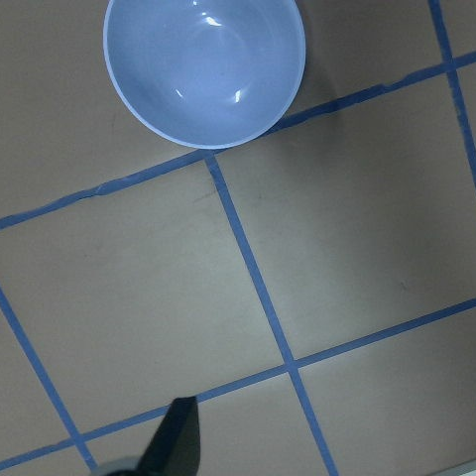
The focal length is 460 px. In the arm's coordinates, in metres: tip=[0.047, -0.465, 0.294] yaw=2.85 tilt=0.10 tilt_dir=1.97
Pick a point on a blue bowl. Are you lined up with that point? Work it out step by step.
Blue bowl: pixel (208, 71)
Going straight down, the gripper lands at: (294, 240)
Gap right in the picture ~ -0.073 m
Gap up in the picture ~ 0.158 m
Picture right, in the arm's axes = (cos(yaw), sin(yaw)) = (cos(2.85), sin(2.85)) = (-0.958, 0.287)
Picture up, in the arm's axes = (-sin(yaw), cos(yaw)) = (-0.287, -0.958)
Move = gap right * picture right + gap up * picture up = -0.073 * (-0.958, 0.287) + 0.158 * (-0.287, -0.958) = (0.025, -0.172) m
Target = tip + move = (0.047, -0.465) + (0.025, -0.172) = (0.072, -0.637) m
Length of the move = sqrt(0.025**2 + (-0.172)**2) = 0.174 m
Lined up (within 0.02 m)? 0.174 >= 0.02, so no
